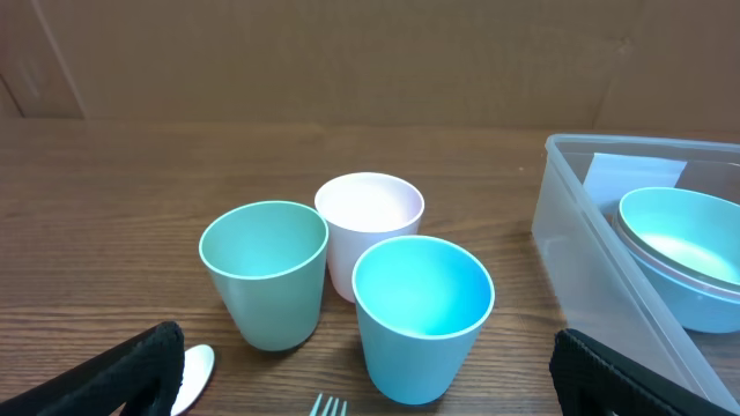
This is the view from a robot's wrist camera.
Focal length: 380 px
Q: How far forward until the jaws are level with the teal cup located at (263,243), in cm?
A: 16.5 cm
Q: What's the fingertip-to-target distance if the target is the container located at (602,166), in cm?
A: 32.3 cm
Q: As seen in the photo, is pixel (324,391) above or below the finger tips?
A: below
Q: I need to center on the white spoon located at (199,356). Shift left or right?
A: left
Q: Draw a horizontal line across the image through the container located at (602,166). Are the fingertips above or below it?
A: below
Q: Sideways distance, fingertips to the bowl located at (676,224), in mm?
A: 277 mm right
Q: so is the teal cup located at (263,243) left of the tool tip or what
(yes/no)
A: yes
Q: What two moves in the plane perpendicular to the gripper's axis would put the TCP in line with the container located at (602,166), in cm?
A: 20.7 cm right; 4.0 cm down
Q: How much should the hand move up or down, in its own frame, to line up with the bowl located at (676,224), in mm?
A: 88 mm down
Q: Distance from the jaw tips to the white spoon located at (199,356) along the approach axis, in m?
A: 0.109 m
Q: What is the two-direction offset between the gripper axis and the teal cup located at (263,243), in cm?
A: 7.9 cm left; 7.1 cm down
